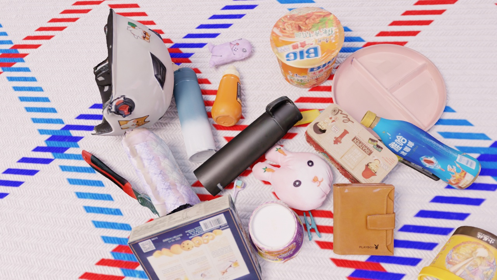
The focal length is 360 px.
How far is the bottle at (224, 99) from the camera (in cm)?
79.9
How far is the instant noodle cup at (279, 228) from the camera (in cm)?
65.3
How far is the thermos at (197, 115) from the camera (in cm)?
78.6
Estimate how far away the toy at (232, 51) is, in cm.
85.1
